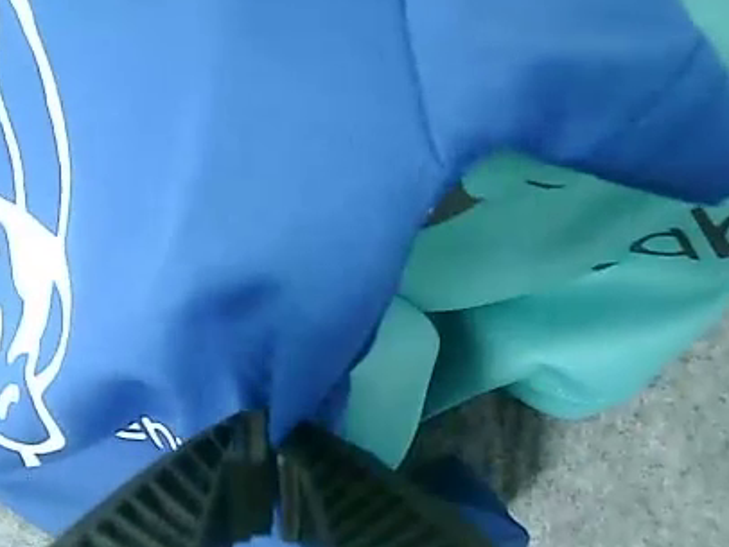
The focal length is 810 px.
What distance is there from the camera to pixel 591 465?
23.0cm

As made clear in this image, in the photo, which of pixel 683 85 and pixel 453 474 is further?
pixel 453 474

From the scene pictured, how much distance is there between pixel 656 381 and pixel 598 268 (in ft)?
0.21

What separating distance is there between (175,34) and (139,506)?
0.235 ft

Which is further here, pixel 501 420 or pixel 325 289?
pixel 501 420

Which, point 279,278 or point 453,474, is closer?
point 279,278

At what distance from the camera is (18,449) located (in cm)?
16.3

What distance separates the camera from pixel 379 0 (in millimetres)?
112

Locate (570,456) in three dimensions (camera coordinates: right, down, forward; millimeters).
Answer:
(58, 52, 231)

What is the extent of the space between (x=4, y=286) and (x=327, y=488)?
0.09 m

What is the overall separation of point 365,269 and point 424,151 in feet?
0.06

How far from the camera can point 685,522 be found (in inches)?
8.99

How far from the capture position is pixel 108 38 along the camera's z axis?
137 millimetres

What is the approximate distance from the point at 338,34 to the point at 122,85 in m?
0.04

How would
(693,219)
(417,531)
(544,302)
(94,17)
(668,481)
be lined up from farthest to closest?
(668,481)
(544,302)
(693,219)
(94,17)
(417,531)

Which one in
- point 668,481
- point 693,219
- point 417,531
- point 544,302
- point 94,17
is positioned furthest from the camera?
point 668,481

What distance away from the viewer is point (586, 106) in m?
0.10

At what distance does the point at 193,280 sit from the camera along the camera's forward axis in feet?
0.40

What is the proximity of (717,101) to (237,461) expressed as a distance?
0.261 ft

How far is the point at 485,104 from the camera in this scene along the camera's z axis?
0.339 ft

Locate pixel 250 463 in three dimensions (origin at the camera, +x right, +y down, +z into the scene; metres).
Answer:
(-0.017, 0.028, 0.117)

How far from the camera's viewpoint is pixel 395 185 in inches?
4.25

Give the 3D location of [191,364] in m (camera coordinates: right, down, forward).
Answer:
(-0.027, 0.014, 0.123)
